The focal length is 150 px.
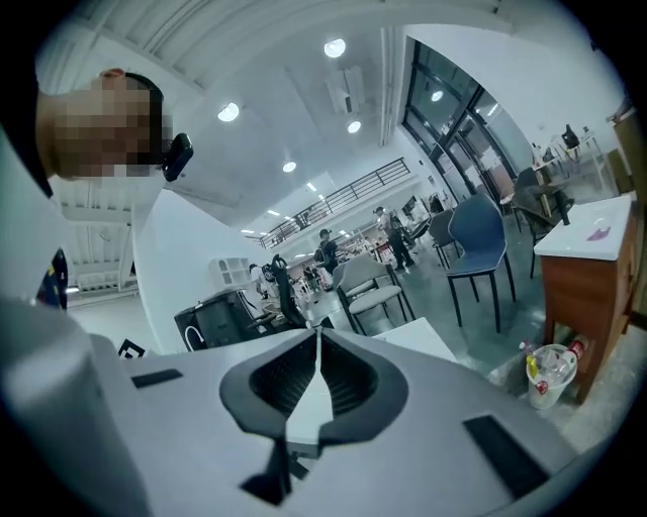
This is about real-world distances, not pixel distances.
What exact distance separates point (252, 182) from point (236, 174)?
73.2 centimetres

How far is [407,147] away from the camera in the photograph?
4.429 metres

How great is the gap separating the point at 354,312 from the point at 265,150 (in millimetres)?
5664

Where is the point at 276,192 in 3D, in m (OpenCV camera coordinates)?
(-2.012, -2.745, 6.277)

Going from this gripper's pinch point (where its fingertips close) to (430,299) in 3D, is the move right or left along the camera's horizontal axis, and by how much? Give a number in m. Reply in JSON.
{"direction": "right", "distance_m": 1.218}

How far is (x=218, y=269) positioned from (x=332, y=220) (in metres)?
4.486

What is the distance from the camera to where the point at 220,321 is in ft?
4.450

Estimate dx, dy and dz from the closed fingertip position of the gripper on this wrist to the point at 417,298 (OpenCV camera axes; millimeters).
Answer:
(1186, 494, 1565)

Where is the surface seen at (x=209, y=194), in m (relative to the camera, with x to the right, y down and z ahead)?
(-4.266, -2.287, 4.779)

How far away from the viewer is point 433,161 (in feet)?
12.790

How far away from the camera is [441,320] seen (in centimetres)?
102.7

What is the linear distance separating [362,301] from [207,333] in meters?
1.694

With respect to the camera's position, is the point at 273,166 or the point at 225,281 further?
the point at 273,166

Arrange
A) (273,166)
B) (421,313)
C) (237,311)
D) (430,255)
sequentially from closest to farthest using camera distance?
1. (421,313)
2. (237,311)
3. (430,255)
4. (273,166)

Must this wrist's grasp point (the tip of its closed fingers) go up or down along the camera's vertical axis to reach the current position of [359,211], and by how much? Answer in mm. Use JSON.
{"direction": "up", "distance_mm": 1739}

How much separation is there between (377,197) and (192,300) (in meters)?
6.235

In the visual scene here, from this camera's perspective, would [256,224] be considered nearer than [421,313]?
No

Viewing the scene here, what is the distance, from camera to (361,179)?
5.712 metres

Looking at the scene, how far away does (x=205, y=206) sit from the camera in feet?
16.453

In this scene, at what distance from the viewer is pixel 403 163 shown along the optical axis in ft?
17.007

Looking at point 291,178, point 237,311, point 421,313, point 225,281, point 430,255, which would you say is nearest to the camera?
point 421,313

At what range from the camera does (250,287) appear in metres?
3.289

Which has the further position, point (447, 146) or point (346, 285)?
point (447, 146)

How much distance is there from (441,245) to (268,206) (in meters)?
6.860

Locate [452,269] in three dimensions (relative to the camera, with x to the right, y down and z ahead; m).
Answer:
(0.947, 0.107, 0.904)

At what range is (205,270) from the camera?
2.465m

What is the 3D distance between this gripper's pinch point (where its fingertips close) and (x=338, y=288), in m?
1.233
